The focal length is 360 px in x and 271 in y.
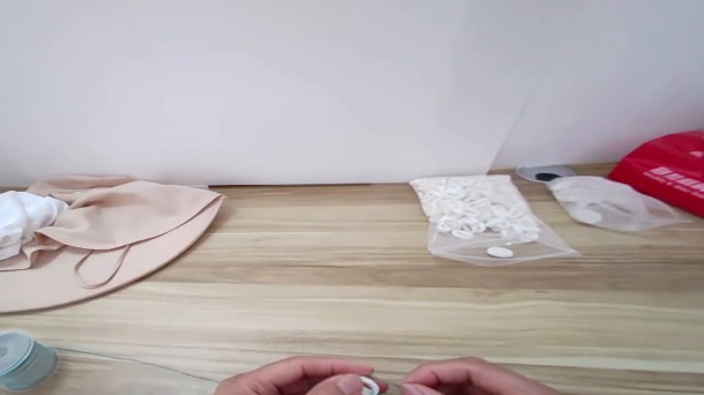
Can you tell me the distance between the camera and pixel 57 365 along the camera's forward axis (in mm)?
227

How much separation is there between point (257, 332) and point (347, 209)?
0.216 m

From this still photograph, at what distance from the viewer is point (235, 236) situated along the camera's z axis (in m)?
0.382

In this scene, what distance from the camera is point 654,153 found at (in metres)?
0.485

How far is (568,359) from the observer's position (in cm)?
29.7

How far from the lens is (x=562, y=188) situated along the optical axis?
475 mm

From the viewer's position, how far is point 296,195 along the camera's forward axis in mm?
460

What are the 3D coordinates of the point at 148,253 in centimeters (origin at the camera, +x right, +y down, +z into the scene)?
(-21.8, 7.9, 34.7)

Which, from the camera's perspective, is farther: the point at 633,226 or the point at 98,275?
the point at 633,226

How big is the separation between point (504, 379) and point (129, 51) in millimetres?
1418

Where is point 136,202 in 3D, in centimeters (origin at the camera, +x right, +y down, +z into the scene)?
(-26.1, 0.5, 39.6)

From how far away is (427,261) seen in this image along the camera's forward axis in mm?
378

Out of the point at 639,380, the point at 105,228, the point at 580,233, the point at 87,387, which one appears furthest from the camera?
the point at 580,233

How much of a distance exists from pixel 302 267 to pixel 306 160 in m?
0.948

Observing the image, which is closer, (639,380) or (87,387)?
(87,387)

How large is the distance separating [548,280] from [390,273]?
0.130m

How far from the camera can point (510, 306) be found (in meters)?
0.338

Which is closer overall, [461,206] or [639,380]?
[639,380]

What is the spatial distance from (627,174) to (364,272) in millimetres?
325

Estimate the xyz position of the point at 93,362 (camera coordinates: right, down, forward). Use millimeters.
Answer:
(-203, 177, 232)

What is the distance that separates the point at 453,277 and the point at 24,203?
18.64 inches

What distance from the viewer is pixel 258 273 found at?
341 millimetres

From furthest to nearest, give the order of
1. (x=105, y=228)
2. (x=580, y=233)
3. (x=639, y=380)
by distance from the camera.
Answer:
1. (x=580, y=233)
2. (x=105, y=228)
3. (x=639, y=380)
